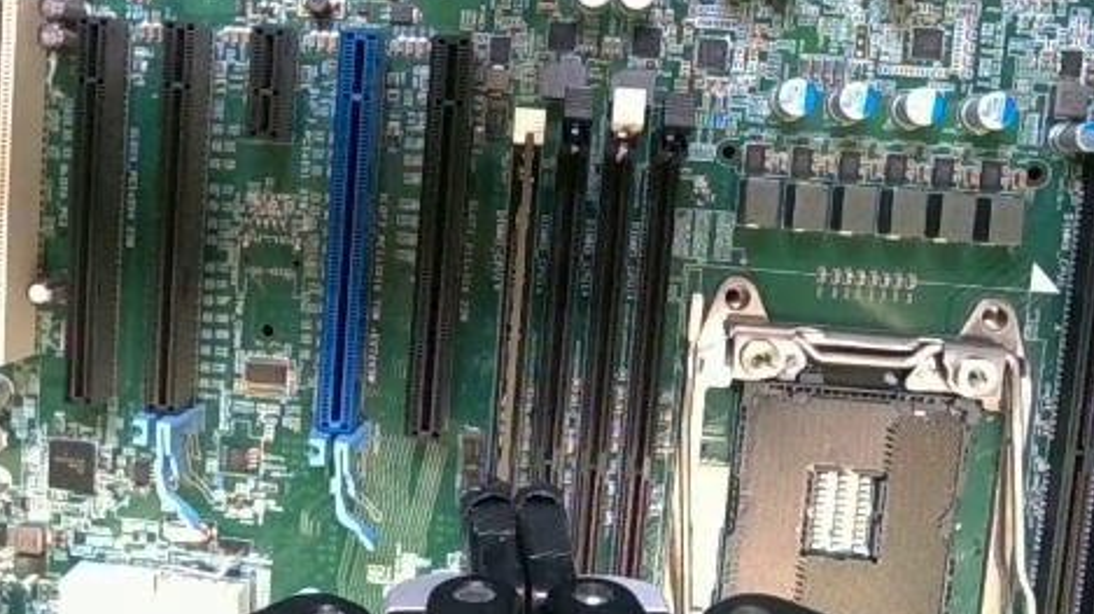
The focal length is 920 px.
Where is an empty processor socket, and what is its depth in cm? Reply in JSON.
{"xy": [850, 461], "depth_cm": 20.5}
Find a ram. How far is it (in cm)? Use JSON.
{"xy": [519, 297], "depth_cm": 20.7}
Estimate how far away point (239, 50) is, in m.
0.214
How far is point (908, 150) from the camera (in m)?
0.202
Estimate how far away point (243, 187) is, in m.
0.217
